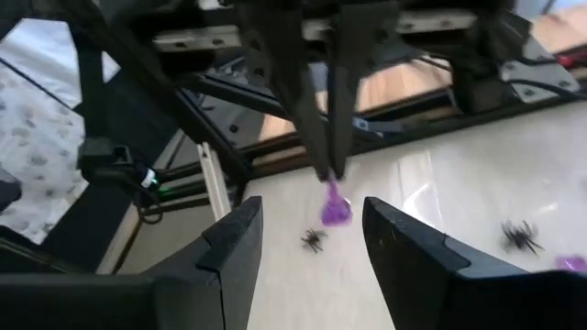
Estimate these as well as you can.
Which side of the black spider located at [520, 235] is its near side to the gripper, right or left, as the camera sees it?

left

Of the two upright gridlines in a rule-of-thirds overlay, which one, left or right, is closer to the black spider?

right

